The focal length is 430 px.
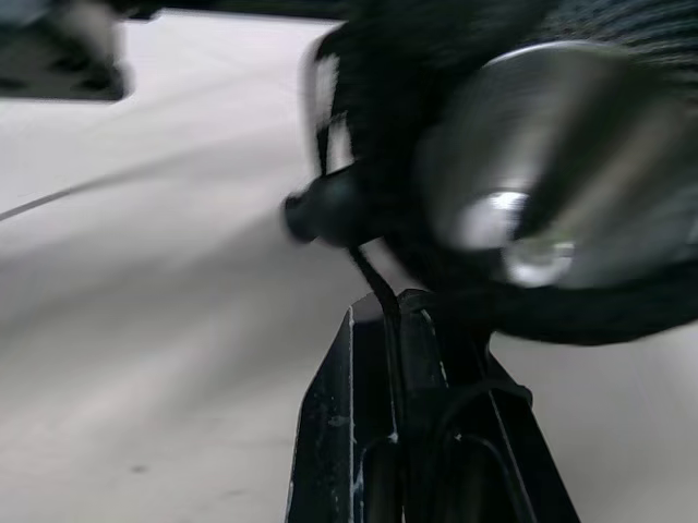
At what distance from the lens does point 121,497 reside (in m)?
0.103

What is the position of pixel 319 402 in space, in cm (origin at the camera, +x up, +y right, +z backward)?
(-2.1, -0.4, -6.4)

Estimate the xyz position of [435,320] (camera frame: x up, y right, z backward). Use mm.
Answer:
(-10, 15, -73)

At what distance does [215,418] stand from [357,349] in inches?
2.64

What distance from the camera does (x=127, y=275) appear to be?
0.517 ft

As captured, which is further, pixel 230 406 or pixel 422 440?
pixel 230 406

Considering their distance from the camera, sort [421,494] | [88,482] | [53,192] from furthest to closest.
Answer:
[53,192], [88,482], [421,494]

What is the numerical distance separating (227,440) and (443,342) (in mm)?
71

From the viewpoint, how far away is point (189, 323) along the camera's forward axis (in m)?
0.142

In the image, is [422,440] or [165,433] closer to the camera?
[422,440]

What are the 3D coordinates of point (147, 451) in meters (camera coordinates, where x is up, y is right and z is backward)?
(-0.049, -0.051, -0.111)

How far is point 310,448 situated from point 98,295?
12.3 cm

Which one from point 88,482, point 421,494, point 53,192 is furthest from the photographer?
point 53,192

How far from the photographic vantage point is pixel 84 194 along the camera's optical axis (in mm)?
192

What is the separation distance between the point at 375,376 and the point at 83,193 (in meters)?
0.183

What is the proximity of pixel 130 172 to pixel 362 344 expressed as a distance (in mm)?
180

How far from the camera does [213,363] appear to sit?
130mm

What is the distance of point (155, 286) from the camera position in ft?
0.506

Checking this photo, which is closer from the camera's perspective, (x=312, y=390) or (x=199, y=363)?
(x=312, y=390)

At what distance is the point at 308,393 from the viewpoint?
2.60 inches

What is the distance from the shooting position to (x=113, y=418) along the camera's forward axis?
0.118m

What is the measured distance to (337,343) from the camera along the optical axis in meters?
0.071
